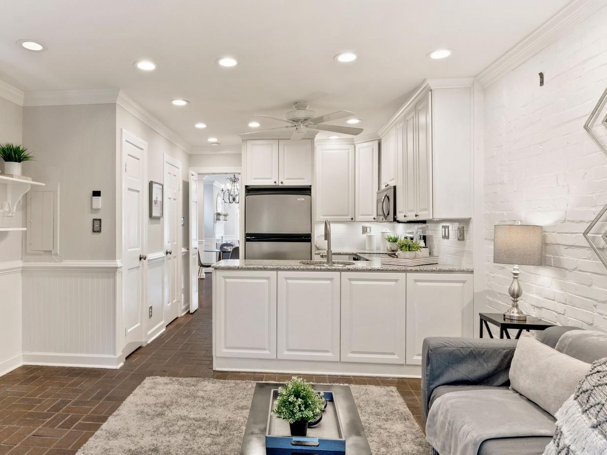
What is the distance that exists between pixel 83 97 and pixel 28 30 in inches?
51.3

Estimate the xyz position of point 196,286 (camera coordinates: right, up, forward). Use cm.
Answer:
(-186, -101, 751)

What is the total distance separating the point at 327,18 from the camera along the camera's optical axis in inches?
107

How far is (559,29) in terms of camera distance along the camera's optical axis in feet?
9.61

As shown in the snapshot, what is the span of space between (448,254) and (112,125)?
344cm

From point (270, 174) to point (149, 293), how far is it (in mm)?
2072

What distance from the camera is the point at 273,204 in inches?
223

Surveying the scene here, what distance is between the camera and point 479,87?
13.2 ft

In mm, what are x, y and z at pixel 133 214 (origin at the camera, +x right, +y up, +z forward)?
(-1749, 137, 4377)

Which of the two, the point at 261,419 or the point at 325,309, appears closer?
the point at 261,419

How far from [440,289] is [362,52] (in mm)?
2039

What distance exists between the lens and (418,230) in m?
5.83

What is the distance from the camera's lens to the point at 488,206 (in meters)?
3.93

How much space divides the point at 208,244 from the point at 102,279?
25.2 ft

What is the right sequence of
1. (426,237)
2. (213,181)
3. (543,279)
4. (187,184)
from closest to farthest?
(543,279)
(426,237)
(187,184)
(213,181)

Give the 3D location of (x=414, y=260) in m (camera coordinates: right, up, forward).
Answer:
(1.08, -0.33, 4.77)

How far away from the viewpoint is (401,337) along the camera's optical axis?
4015mm

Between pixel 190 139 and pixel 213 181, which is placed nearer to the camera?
pixel 190 139

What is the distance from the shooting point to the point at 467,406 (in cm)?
223

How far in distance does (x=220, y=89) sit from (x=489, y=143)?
2312 millimetres

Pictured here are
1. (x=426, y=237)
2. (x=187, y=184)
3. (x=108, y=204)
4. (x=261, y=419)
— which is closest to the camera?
(x=261, y=419)

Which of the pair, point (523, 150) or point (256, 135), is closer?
point (523, 150)

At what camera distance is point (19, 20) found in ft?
8.12
